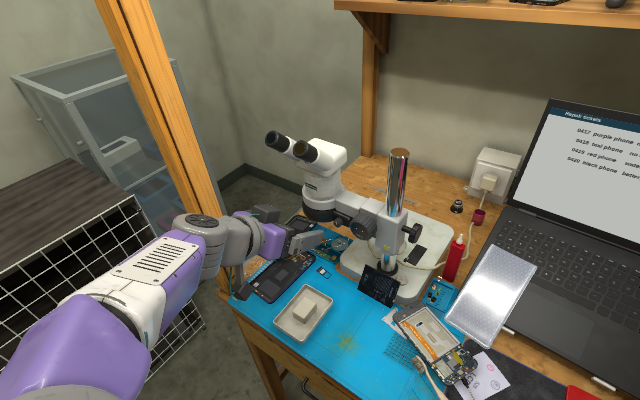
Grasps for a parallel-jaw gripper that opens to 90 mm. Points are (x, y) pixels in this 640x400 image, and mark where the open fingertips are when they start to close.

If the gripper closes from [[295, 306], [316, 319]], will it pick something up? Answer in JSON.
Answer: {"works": true}

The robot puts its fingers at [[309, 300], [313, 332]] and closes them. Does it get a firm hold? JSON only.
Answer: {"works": false, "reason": "slips"}

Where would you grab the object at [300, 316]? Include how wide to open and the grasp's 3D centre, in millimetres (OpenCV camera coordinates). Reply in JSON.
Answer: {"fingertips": [[291, 325], [317, 299]], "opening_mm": 76, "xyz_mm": [-31, 232, 675]}

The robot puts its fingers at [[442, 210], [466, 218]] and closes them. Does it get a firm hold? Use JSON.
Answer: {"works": false, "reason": "misses"}

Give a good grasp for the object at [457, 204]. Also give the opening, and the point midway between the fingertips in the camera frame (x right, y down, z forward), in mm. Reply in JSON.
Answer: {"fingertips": [[444, 205], [468, 212]], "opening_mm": 64, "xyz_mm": [370, 24, 887]}

